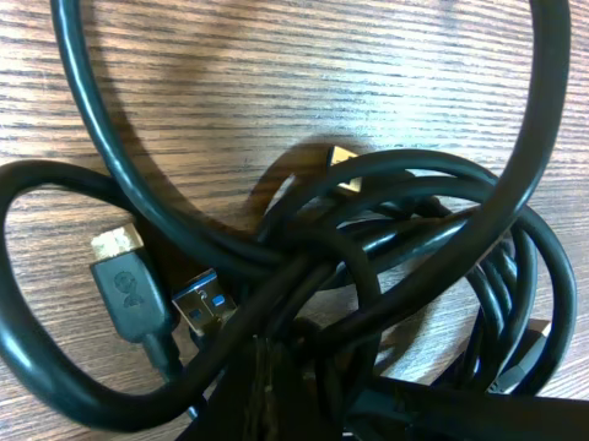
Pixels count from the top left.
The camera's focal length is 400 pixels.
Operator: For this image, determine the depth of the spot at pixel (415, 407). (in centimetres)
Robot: around 10.9 centimetres
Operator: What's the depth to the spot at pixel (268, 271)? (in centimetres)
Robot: around 10.1 centimetres
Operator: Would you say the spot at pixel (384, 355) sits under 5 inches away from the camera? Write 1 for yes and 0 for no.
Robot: 0
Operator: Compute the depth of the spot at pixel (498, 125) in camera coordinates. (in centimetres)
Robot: around 15.5 centimetres
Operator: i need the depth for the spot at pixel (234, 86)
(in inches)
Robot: around 4.0 inches
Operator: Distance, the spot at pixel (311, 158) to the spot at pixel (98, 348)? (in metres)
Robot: around 0.079 metres
